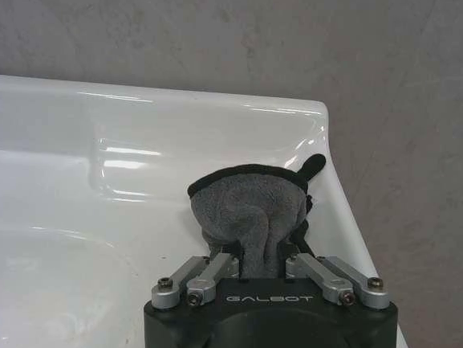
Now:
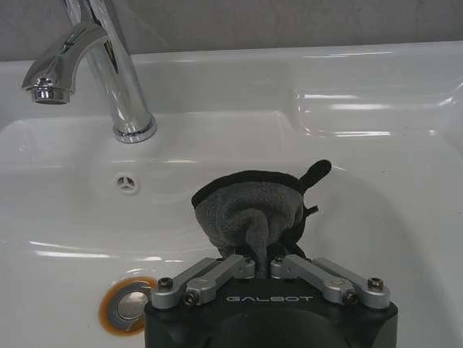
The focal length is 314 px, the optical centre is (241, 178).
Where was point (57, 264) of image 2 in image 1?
out of view
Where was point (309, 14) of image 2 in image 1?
[117, 45]
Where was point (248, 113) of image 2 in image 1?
[44, 157]
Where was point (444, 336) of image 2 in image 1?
out of view
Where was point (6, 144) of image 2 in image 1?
out of view
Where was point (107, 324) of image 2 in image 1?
out of view
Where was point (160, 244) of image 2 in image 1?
out of view
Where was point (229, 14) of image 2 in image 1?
[10, 31]
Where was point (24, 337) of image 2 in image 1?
out of view
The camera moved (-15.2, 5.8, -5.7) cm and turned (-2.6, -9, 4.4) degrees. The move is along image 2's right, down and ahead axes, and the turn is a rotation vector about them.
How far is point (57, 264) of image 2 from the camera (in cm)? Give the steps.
In image 1: out of view, so can't triangulate
Depth ≈ 36.5 cm
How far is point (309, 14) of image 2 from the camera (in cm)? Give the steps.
In image 1: (117, 45)
Lens distortion: small
Without the rotation = (117, 45) rotated by (2.6, 9, -4.4) degrees = (159, 43)
Disparity in x = 159 - 309 = -150 px
Pixels from centre = 159 - 241 = -82 px
Depth = (focal length * move right - pixels from centre * move ahead) / disparity = (314 * (-15.2) - (-82) * (-5.7)) / (-150) = (-4772.8 - 467.4) / (-150) = -5240.2 / (-150) = 34.9 cm
